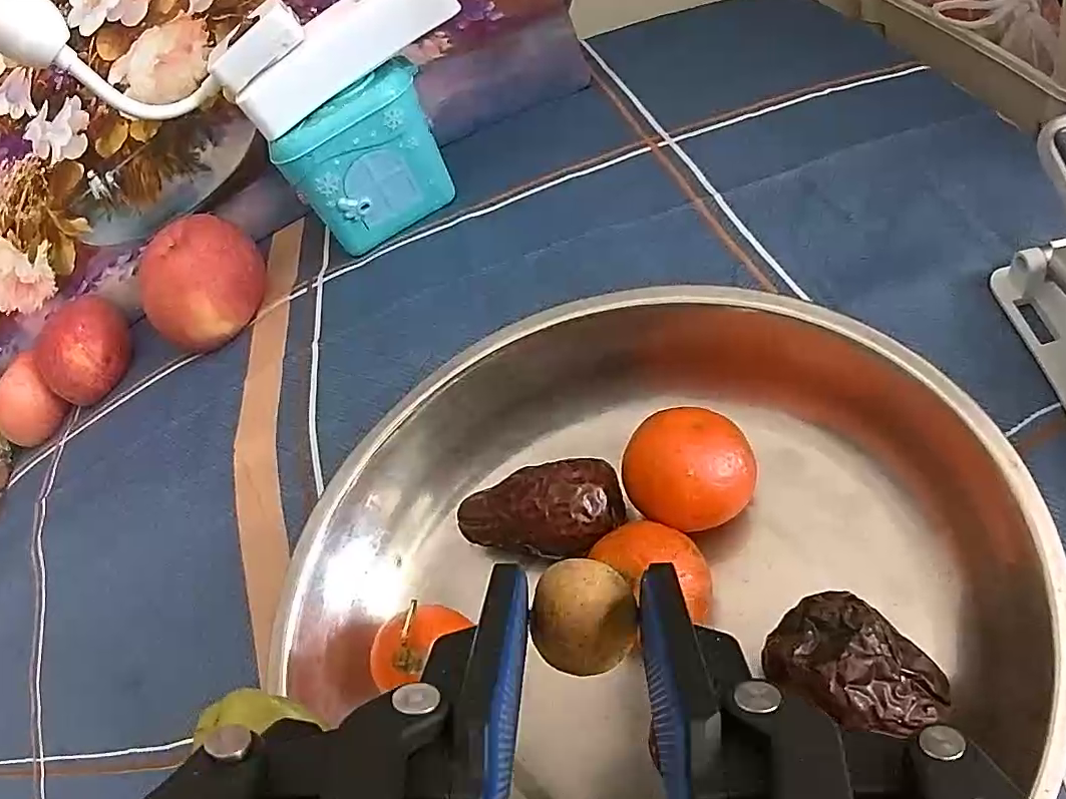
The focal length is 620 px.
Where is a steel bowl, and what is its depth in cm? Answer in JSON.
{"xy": [893, 493], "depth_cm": 17.0}
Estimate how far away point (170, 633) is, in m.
0.218
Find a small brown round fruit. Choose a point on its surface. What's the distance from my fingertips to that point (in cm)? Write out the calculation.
Where the fingertips would meet: at (581, 593), depth ≈ 12.9 cm
Small brown round fruit: at (581, 624), depth ≈ 11.4 cm
Ahead = object depth − fingertip depth = 11.4 − 12.9 = -1.5 cm
Right of the fingertips ≈ 0.0 cm
Down from the fingertips ≈ 0.2 cm
Total distance = √(ahead² + right² + down²) = √((-1.5)² + 0.0² + 0.2²) = 1.5 cm
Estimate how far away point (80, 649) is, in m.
0.228
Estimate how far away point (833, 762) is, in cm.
6.2
